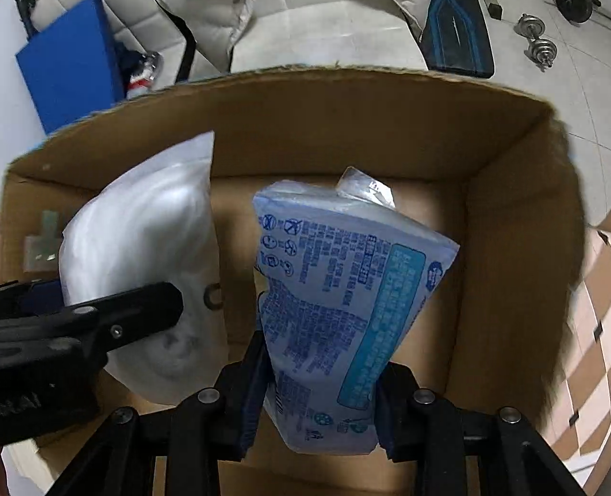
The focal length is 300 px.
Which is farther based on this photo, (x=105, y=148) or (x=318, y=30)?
(x=318, y=30)

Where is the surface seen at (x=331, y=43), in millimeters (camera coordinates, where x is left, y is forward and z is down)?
(-51, 518, -440)

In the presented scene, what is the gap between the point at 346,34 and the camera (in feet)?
1.68

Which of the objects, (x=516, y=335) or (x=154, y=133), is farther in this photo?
(x=154, y=133)

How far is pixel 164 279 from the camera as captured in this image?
110mm

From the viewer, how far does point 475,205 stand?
150mm

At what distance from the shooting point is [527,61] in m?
0.78

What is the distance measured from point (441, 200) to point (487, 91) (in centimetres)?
10.6

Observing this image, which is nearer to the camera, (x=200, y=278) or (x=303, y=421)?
(x=303, y=421)

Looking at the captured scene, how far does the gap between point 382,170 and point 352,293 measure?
0.11 m

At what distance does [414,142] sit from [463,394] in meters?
0.14

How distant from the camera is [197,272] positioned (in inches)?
4.73

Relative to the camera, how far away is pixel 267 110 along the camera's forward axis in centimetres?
10.7

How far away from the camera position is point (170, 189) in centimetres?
10.3

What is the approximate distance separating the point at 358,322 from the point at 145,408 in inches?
9.53

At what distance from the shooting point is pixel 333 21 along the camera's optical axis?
51.8cm

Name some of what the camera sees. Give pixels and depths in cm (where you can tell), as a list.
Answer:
- blue printed soft pack (341, 303): 8.2 cm
- blue panel (68, 64)
- zip bag (145, 236): 10.1 cm

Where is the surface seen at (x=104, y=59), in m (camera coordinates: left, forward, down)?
(0.481, 0.467, -0.456)
